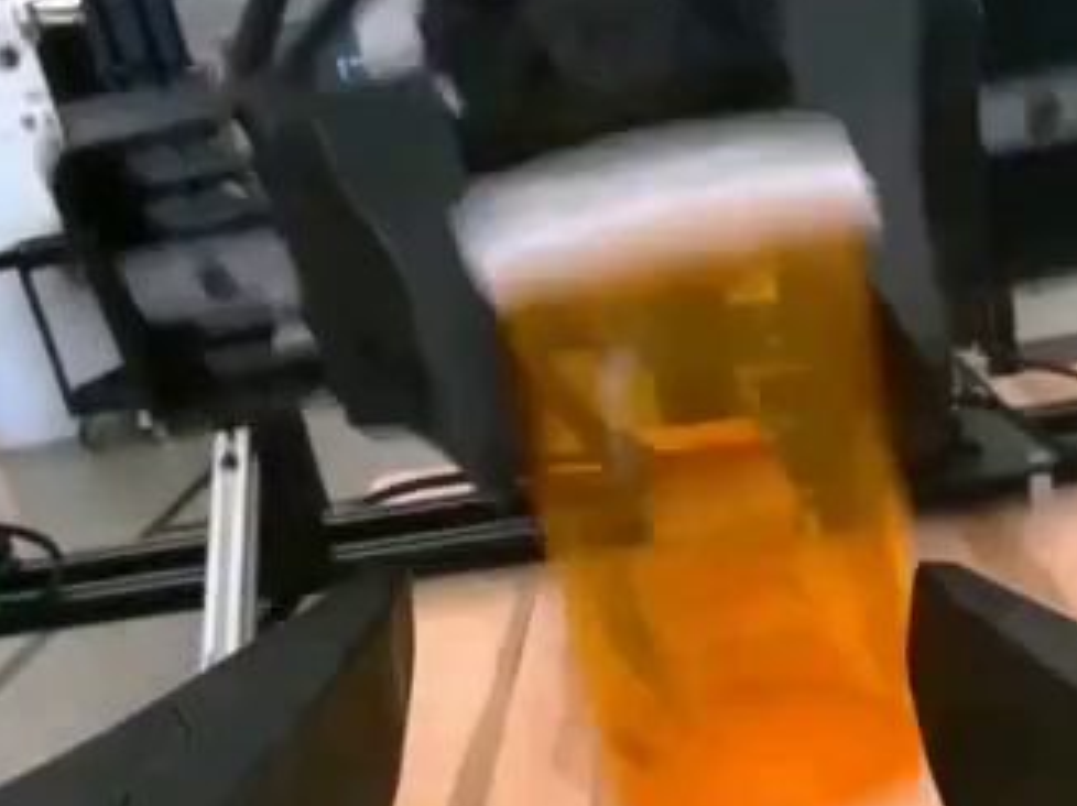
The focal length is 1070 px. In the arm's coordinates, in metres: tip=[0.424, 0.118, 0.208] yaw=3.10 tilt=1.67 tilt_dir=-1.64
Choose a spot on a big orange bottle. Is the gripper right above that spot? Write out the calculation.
Big orange bottle: at (662, 246)
Going straight down, the gripper lands: below the image
Offset right in the image ≈ 0.008 m
Offset up in the image ≈ 0.019 m
Image right, in the arm's axes = (cos(yaw), sin(yaw)) = (cos(3.10), sin(3.10)) = (-0.999, 0.042)
Image up, in the arm's axes = (-sin(yaw), cos(yaw)) = (-0.042, -0.999)
Move = offset right · image right + offset up · image up = 0.008 · (-0.999, 0.042) + 0.019 · (-0.042, -0.999) = (-0.009, -0.019) m
Goal = tip + move = (0.424, 0.118) + (-0.009, -0.019) = (0.415, 0.099) m
Length of the move = √((-0.009)² + (-0.019)²) = 0.021 m
Lined up (within 0.02 m)? 0.021 ≥ 0.02, so no
